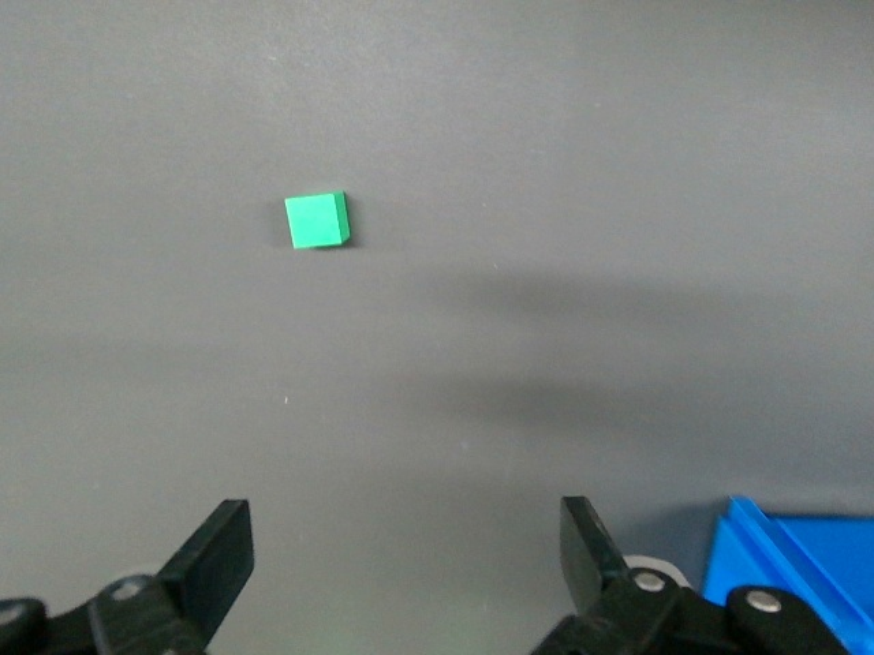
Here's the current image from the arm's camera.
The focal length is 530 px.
To reach the blue bin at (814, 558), how far do I go left or right, up or down, forward or back? Shift 30.4 cm to the right, 13.7 cm down and 23.9 cm forward.
How far left/right must the TCP travel to sit in line with the green cube? I'd say 7.7 cm to the left.
